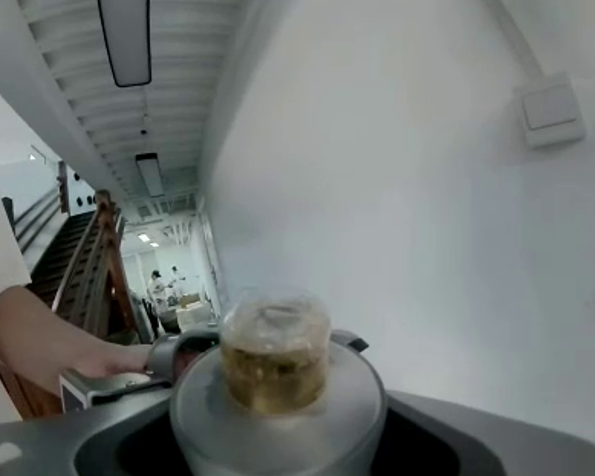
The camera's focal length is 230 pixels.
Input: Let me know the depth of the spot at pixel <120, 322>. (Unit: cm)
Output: Roughly 218.9 cm from the viewpoint.
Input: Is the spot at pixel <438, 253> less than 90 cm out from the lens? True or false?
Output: true
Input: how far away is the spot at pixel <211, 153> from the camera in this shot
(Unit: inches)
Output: 83.4 in.
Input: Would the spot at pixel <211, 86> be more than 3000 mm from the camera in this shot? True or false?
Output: false
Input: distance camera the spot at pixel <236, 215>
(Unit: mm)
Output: It's 1731 mm away.
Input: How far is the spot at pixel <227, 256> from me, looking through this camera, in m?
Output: Maybe 2.364 m.
